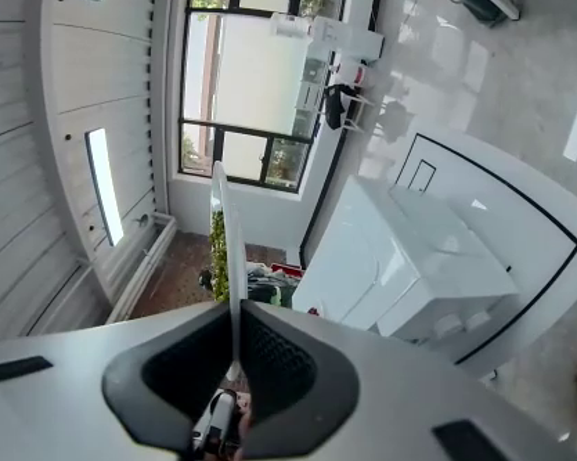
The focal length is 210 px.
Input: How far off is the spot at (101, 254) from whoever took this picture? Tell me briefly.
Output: Relative to the camera, the spot at (101, 254) sits at a depth of 1.94 m.
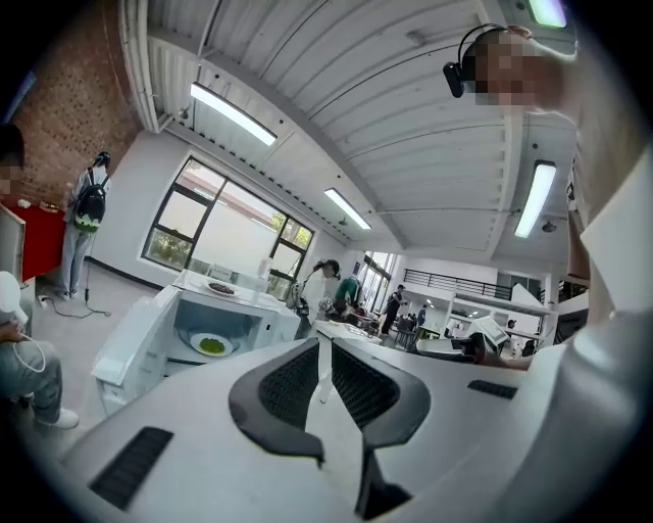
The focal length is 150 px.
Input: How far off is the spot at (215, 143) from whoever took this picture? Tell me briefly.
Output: Relative to the camera, the spot at (215, 143) sits at a depth of 2.14 m.
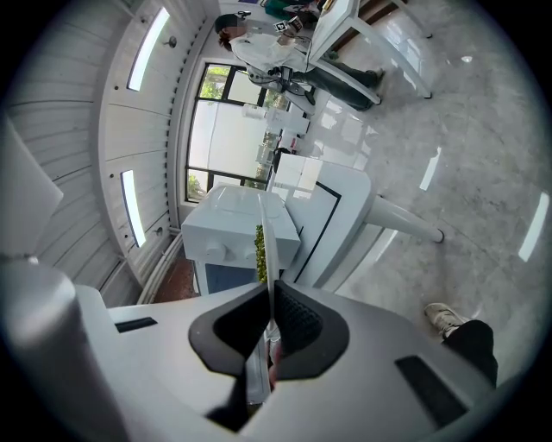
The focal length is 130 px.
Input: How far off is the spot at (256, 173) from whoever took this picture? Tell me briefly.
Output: Relative to the camera, the spot at (256, 173) sits at a depth of 3.29 m.
